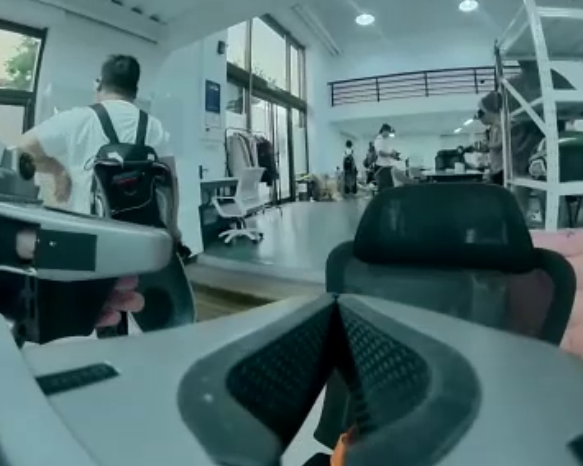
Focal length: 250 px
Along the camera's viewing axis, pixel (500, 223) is 1.1 ft out.
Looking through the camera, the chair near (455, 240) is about 1.4 ft away.
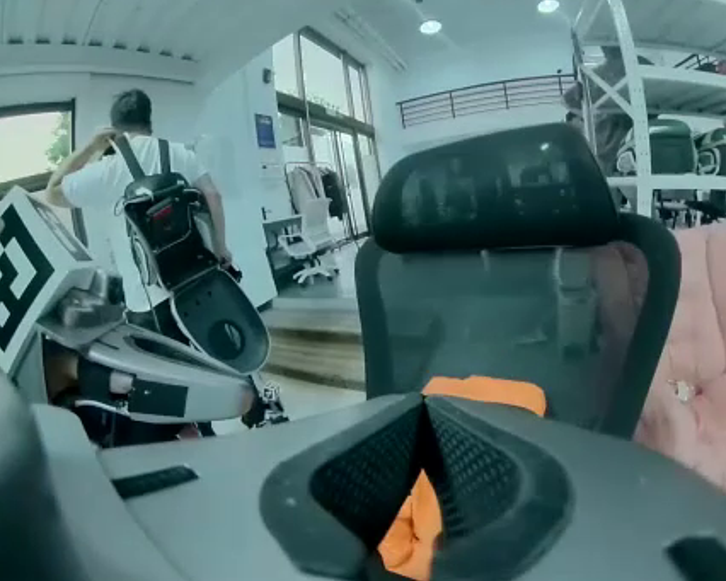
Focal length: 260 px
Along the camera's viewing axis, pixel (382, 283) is 1.6 ft out.
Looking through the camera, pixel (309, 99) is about 11.9 ft away.
